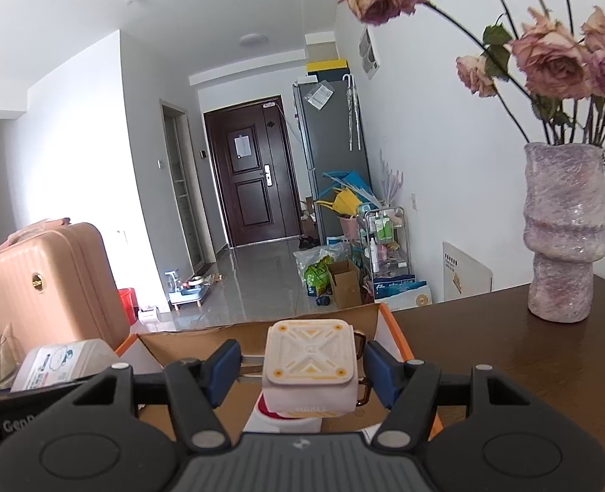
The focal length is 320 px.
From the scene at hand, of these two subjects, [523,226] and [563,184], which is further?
[523,226]

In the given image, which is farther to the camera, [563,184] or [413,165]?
[413,165]

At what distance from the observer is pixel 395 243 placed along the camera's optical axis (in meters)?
1.856

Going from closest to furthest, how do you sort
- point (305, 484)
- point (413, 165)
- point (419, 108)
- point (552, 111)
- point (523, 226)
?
point (305, 484)
point (552, 111)
point (523, 226)
point (419, 108)
point (413, 165)

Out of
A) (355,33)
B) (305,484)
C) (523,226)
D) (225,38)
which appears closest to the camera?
(305,484)

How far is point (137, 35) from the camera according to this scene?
229.6cm

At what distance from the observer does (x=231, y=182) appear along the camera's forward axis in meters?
4.592

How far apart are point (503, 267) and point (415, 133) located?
0.895 metres

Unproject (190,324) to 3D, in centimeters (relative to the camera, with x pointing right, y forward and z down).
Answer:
(-90.8, 239.5, 62.6)

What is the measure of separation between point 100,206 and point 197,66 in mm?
2479

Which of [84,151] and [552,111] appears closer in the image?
[552,111]

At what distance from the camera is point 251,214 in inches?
185.13

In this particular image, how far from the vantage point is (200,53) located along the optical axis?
3251 millimetres

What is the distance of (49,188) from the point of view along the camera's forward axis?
93.29 inches

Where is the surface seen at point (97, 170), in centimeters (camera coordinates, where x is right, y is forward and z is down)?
(-182.7, 234.6, -71.6)

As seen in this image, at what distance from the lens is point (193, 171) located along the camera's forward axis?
383.1cm

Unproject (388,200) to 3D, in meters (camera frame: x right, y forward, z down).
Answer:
(0.618, 2.218, -0.335)

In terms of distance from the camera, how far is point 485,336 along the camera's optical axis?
1.152 ft

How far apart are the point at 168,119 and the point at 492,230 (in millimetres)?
3694

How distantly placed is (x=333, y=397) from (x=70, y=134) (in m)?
3.279

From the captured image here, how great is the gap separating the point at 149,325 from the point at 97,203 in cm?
121.4

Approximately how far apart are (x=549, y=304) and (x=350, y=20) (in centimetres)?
263.1

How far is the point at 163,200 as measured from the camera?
296.8cm
